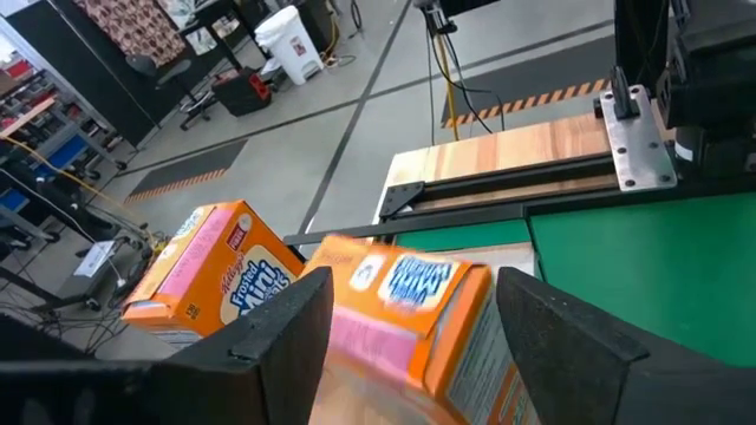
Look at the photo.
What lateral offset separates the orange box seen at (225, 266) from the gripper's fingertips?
left 93 mm
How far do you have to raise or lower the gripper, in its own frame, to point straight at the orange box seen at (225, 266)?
down 38 mm
